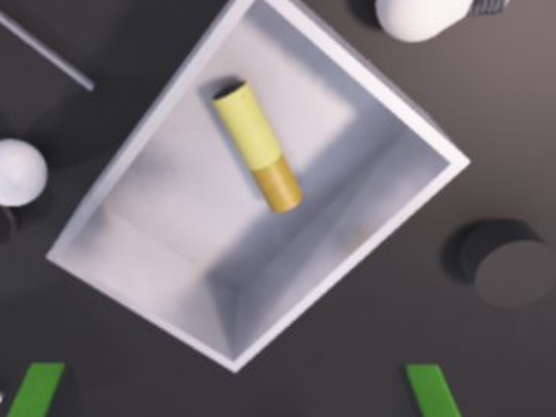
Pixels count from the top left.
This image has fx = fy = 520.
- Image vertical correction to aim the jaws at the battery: Up
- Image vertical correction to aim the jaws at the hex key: Up
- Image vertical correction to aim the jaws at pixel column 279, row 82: Up
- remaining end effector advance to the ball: 0.10 m
